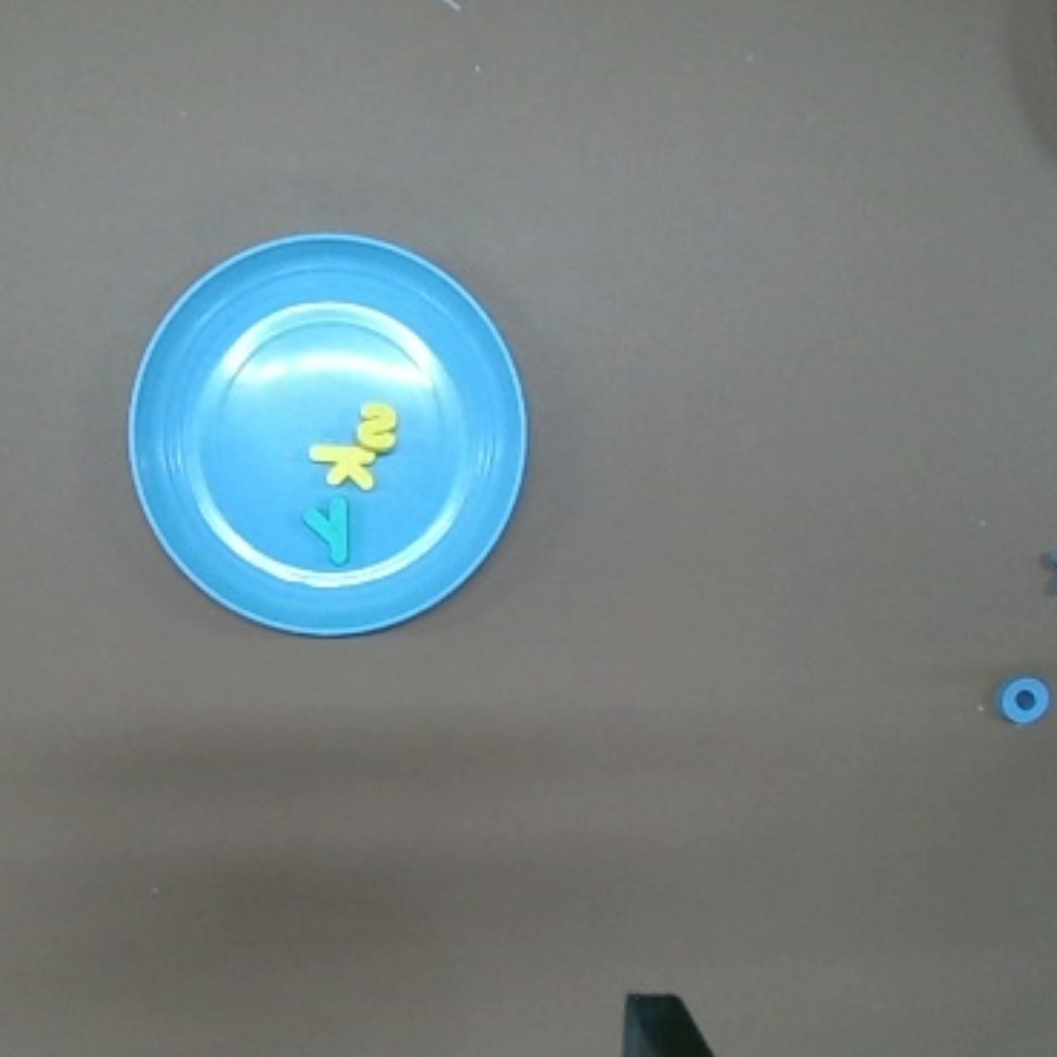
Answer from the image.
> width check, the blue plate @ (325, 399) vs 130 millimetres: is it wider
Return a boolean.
True
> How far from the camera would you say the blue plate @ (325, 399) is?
566 millimetres
